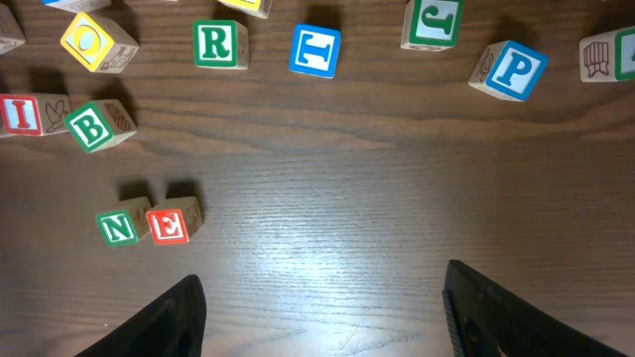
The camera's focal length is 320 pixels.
**Question:** If the gripper moved a little to the left in this view, would it get closer to the red-faced cube located at column 175, row 218?
**Answer:** yes

**Question:** If a laser dot intended for the blue cube located at column 316, row 40 fell on the red-faced cube located at column 175, row 218, would the dot be off to the left or right of where it should be?
**Answer:** left

